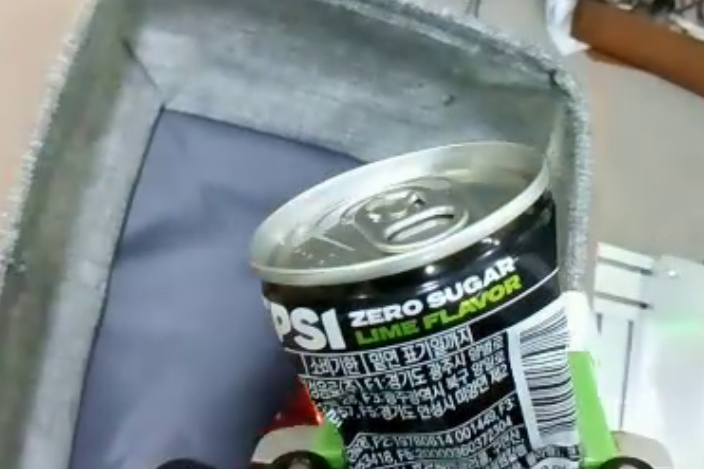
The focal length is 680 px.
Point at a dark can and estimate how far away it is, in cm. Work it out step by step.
Position in the image: (426, 367)
Edges: (323, 414), (570, 372)
Size in pixels = √((570 − 323)² + (414 − 372)²) = 251 px
Actual size ≈ 4.1 cm
Depth = focal length × actual size / size in pixels = 680 × 4.1 / 251 = 11.1 cm
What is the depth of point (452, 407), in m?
0.105
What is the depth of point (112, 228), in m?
0.308
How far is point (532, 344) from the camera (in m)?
0.104
